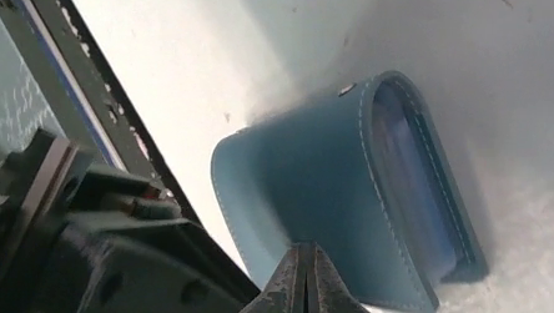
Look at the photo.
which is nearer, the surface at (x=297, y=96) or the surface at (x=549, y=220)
The surface at (x=549, y=220)

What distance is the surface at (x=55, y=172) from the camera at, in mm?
Approx. 126 millimetres

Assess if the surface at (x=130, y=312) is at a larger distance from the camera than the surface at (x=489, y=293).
No

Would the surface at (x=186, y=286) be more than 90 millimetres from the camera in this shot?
Yes

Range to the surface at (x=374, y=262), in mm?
Approx. 162 millimetres

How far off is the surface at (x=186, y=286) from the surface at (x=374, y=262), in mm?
Approx. 57 millimetres

